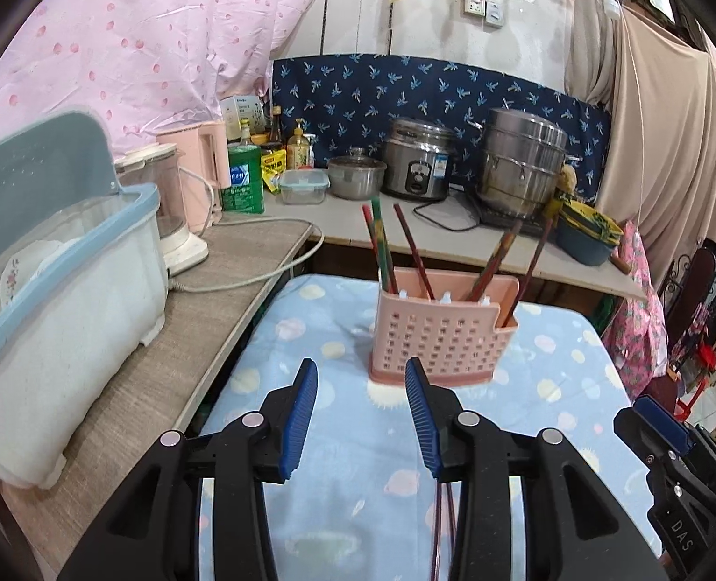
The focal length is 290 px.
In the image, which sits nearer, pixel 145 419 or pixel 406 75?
pixel 145 419

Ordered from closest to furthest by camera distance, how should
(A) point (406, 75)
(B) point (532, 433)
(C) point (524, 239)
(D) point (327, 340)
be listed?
(B) point (532, 433), (D) point (327, 340), (C) point (524, 239), (A) point (406, 75)

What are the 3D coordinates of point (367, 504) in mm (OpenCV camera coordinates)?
(10, 225, 241)

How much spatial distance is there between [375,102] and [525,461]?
1.18 metres

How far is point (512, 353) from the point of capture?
0.43m

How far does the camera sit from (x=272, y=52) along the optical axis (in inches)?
32.13

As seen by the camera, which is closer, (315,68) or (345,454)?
(345,454)

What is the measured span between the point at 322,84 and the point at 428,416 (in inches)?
47.77

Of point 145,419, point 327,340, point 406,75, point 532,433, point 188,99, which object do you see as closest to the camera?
point 145,419

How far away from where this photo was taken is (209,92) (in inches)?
25.62

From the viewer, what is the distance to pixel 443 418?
7.9 cm

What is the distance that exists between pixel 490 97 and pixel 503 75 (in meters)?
0.12

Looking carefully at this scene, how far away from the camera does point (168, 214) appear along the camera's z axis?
1.565 feet

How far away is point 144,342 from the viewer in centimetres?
29.9

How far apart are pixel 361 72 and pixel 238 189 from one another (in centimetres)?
70.1

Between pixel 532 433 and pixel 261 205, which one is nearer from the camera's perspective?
pixel 532 433

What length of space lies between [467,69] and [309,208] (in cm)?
81.3

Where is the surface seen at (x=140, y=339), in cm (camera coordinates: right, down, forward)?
(-28.0, 6.4, 28.8)

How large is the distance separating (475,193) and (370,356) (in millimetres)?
740

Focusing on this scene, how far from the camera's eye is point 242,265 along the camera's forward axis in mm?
476

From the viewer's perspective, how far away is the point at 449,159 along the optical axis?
0.82 meters

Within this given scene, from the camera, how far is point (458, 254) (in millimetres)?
631

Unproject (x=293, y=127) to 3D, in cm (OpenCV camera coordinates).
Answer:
(-26.2, -65.6, 100.2)
